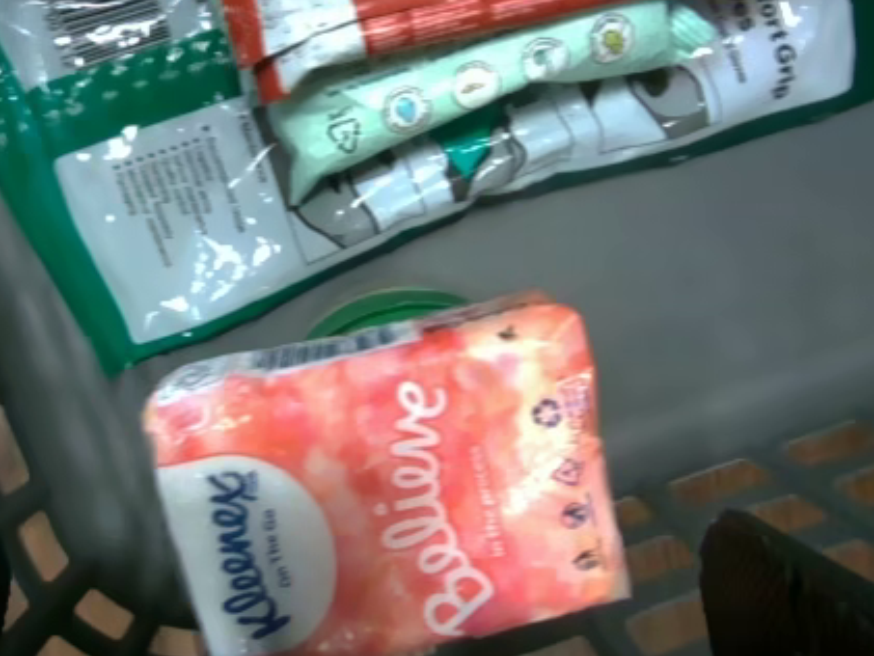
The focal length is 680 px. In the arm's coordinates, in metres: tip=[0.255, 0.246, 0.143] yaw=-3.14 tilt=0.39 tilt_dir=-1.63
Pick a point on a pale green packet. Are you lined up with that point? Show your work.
Pale green packet: pixel (378, 102)
Where the gripper would land: (348, 391)
Error right in the picture ≈ 0.007 m
Error up in the picture ≈ 0.082 m
Picture right, in the arm's axes = (cos(yaw), sin(yaw)) = (cos(-3.14), sin(-3.14)) = (-1.000, -0.002)
Picture up, in the arm's axes = (-sin(yaw), cos(yaw)) = (0.002, -1.000)
Move = error right × picture right + error up × picture up = 0.007 × (-1.000, -0.002) + 0.082 × (0.002, -1.000) = (-0.007, -0.082) m
Goal = tip + move = (0.255, 0.246) + (-0.007, -0.082) = (0.248, 0.164) m
Distance to move = √((-0.007)² + (-0.082)²) = 0.082 m
Lined up (within 0.02 m)? 0.082 ≥ 0.02, so no
